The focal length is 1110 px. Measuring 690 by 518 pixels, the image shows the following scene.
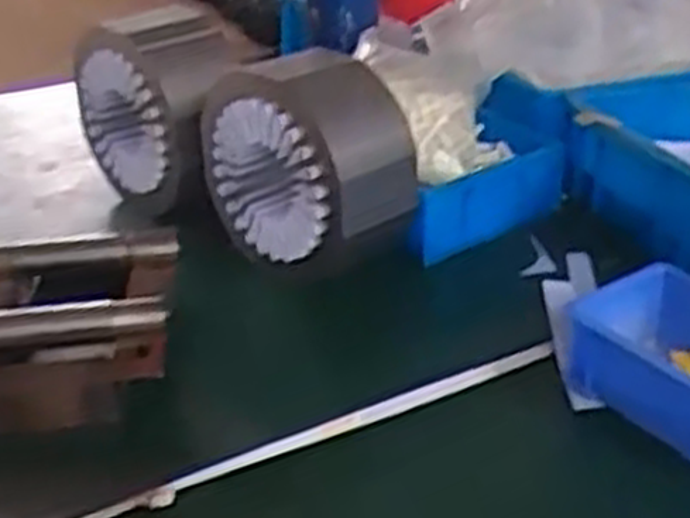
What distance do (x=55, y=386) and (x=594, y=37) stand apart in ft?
1.702

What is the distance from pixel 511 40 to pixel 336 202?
268 mm

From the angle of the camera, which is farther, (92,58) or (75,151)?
(75,151)

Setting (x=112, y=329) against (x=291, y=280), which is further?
(x=291, y=280)

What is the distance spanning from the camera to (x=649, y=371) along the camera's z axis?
0.610 meters

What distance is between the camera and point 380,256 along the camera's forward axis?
747mm

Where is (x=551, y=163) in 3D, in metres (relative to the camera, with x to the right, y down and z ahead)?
(0.159, -0.074, 0.849)

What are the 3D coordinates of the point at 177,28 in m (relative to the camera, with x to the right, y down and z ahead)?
(-0.126, -0.174, 0.852)

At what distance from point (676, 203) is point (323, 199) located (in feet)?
0.827

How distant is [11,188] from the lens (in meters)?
0.979

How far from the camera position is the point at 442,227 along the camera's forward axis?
80.9 centimetres

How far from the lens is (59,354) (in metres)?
0.672

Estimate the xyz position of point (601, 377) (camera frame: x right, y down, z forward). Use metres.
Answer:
(0.152, 0.070, 0.651)

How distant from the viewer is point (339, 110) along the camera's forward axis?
2.483 ft

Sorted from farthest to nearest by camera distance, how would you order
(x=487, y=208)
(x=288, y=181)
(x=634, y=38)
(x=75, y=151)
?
(x=75, y=151)
(x=634, y=38)
(x=487, y=208)
(x=288, y=181)

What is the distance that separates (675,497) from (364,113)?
32.2 centimetres

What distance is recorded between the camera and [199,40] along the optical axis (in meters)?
0.856

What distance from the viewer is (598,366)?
2.127 ft

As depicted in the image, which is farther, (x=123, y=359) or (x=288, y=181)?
(x=288, y=181)

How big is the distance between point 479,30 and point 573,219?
176mm

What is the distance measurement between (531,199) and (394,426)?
269 millimetres

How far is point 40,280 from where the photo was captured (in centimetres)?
76.2

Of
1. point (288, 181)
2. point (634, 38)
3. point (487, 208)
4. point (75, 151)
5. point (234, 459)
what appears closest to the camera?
point (234, 459)
